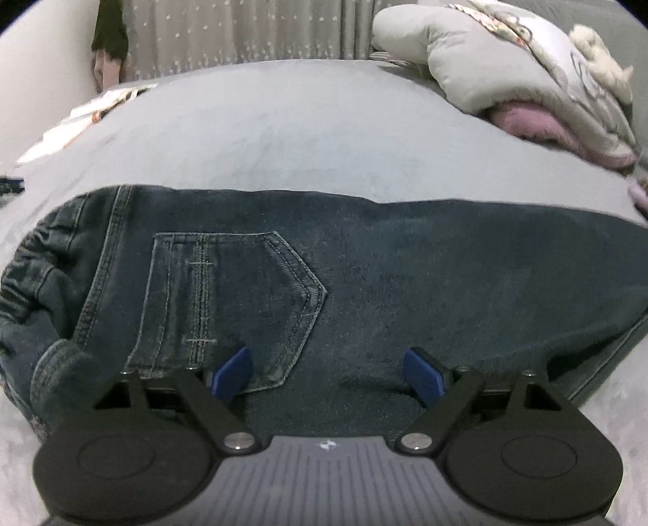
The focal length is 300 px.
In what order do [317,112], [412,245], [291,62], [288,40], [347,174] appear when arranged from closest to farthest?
1. [412,245]
2. [347,174]
3. [317,112]
4. [291,62]
5. [288,40]

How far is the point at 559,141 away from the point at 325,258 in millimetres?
675

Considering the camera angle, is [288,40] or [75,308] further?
[288,40]

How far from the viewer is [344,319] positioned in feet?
0.557

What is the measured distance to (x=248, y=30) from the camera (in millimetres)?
1586

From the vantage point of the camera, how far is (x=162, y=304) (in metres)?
0.162

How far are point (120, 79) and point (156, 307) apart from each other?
2472 mm

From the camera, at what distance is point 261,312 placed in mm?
169

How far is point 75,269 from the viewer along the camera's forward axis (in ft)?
0.493

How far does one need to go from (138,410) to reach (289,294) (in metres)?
0.120

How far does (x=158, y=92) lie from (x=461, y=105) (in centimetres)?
94.7

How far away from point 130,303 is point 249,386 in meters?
0.091

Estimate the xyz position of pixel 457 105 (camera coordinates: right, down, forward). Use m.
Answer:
(0.319, -0.431, 0.594)

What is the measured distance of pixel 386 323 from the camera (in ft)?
0.555

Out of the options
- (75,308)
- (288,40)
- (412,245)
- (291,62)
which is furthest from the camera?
(288,40)

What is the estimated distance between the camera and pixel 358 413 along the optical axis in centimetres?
13.8

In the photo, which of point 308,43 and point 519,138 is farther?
point 308,43

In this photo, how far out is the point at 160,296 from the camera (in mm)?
164

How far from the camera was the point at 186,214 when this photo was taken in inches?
7.82

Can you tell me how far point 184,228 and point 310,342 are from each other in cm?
11.9

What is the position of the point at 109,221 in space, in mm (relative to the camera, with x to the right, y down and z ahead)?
(-157, -44, 174)

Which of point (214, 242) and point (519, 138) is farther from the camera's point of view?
point (519, 138)

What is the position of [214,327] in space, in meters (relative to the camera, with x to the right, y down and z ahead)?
(-0.062, 0.025, 0.161)
